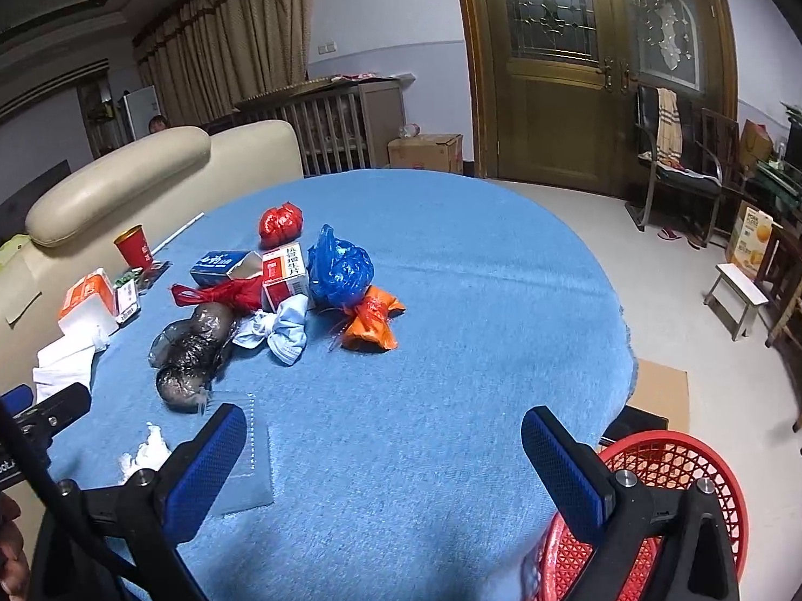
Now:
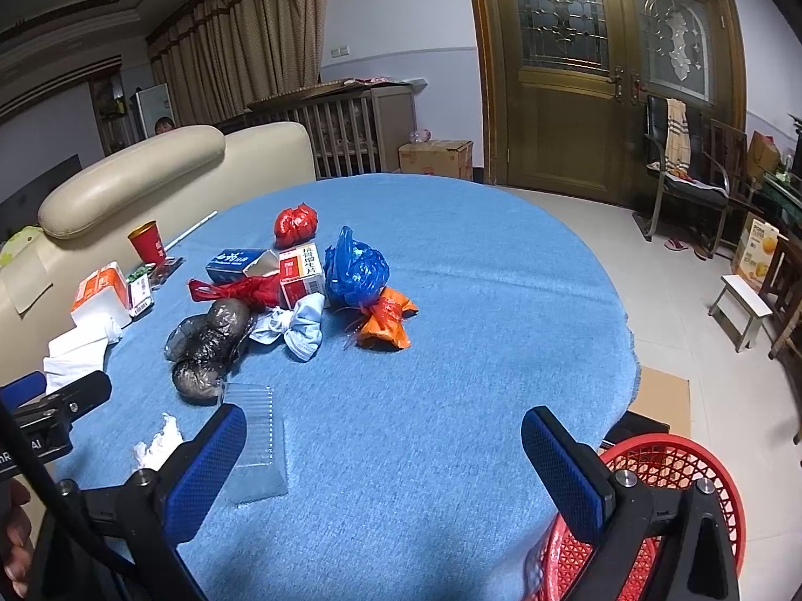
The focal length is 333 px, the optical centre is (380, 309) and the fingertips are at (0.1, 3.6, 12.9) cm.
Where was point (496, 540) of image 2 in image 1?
[488, 549]
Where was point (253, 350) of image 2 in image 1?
[237, 354]
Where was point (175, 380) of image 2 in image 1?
[159, 388]
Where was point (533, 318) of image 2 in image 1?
[524, 313]
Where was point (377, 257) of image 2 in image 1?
[361, 256]
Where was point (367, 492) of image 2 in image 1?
[353, 500]
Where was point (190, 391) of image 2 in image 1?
[174, 399]
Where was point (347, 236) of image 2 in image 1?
[328, 234]
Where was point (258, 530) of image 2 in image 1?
[244, 541]
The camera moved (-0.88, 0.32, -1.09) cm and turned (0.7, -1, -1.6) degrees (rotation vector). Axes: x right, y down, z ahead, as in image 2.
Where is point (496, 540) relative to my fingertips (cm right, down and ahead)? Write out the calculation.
In image 1: (488, 549)
Lens distortion: too large to triangulate
Depth ≈ 15.9 cm
Right of the camera ≈ 7.1 cm
Down from the camera ≈ 14.2 cm
From the fingertips = (right, down, depth) - fingertips = (7.1, 14.2, 15.9) - (0.1, 3.6, 12.9) = (7.0, 10.6, 3.0) cm
Between the fingers? no
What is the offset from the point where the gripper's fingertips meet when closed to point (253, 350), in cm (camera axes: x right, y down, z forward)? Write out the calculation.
In image 1: (237, 354)
Lens distortion: too large to triangulate
Depth ≈ 32.7 cm
Right of the camera ≈ -13.2 cm
Down from the camera ≈ 4.3 cm
From the fingertips = (right, down, depth) - fingertips = (-13.2, 4.3, 32.7) - (0.1, 3.6, 12.9) = (-13.3, 0.7, 19.8) cm
Between the fingers? no
